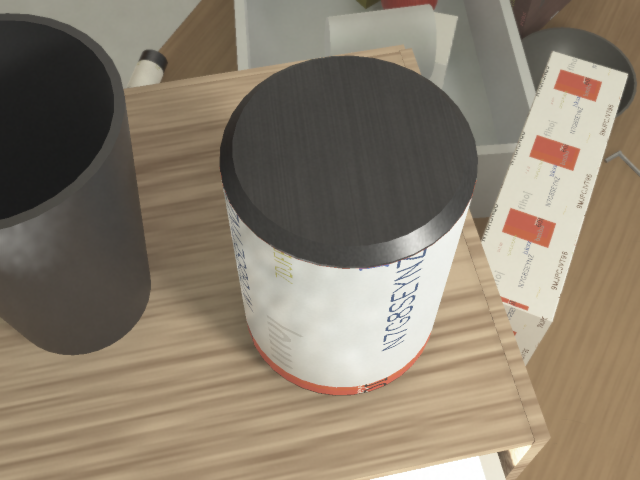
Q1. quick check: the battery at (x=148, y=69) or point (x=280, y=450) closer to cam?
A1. Point (x=280, y=450).

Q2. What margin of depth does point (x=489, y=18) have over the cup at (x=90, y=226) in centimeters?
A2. Approximately 70.7 cm.

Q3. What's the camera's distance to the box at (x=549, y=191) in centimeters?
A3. Approximately 54.5 cm.

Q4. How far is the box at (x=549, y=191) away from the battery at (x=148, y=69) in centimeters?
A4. Approximately 57.4 cm.

